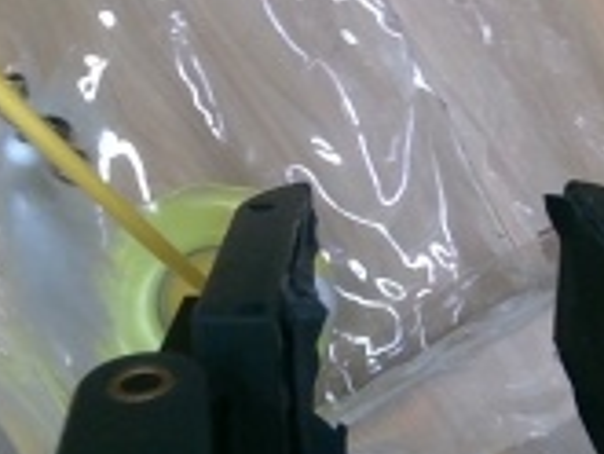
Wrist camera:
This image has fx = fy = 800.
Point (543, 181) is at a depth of 36.2 cm.
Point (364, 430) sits 33.0 cm from the camera.
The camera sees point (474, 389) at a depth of 34.0 cm.
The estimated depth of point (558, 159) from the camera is 36.5 cm.
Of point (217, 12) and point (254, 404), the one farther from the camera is point (217, 12).
